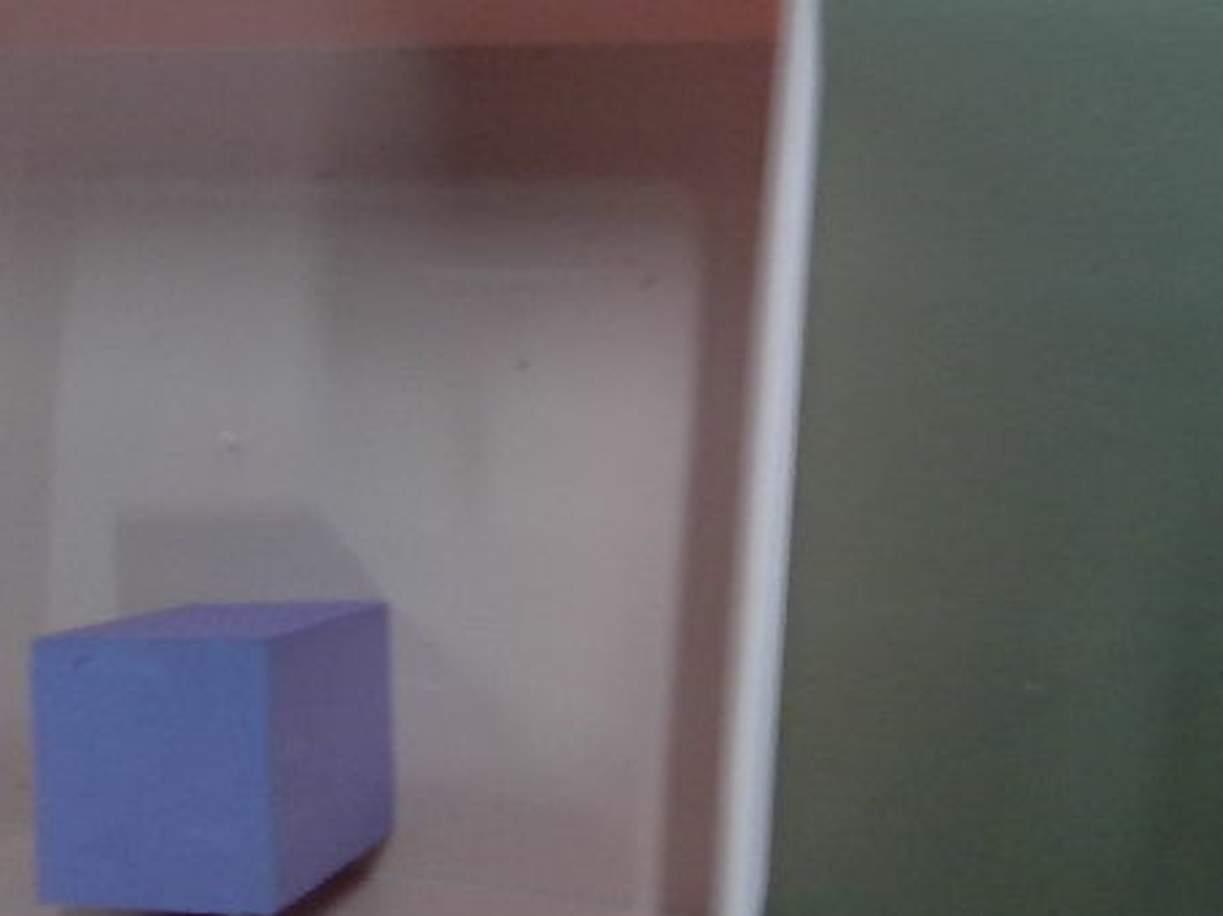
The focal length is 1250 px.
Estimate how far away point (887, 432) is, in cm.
30.9
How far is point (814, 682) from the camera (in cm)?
30.9
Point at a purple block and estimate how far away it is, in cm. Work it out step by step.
Position in the image: (211, 734)
Edges: (35, 764), (388, 756)
Apparent span = √((388 − 35)² + (764 − 756)²) = 353 px
Actual span ≈ 8.1 cm
Distance from the camera = focal length × actual span / apparent span = 1250 × 8.1 / 353 = 28.7 cm
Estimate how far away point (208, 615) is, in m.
0.320
